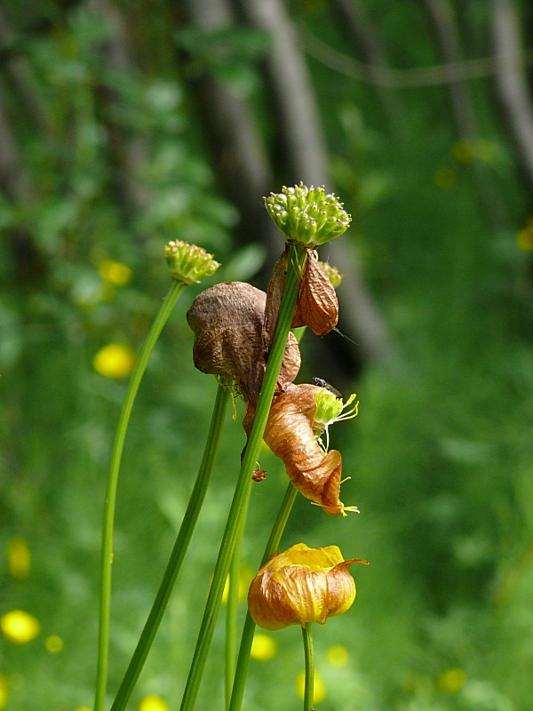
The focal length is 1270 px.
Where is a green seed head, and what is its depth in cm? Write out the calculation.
Position in the image: (307, 214)
Edge pixels: (265, 202), (348, 226)
Size in pixels = √((348 − 265)² + (226 − 202)²) = 86 px
Actual size ≈ 1.8 cm
Depth = focal length × actual size ÷ size in pixels = 1270 × 1.8 ÷ 86 = 26.6 cm
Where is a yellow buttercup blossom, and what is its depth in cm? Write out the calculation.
Position in the image: (302, 587)
Edge pixels: (248, 606), (367, 563)
Size in pixels = √((367 − 248)² + (606 − 563)²) = 127 px
Actual size ≈ 2.8 cm
Depth = focal length × actual size ÷ size in pixels = 1270 × 2.8 ÷ 127 = 28.0 cm
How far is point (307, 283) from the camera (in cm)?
27.1
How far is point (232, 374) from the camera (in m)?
0.29
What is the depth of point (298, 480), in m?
0.28
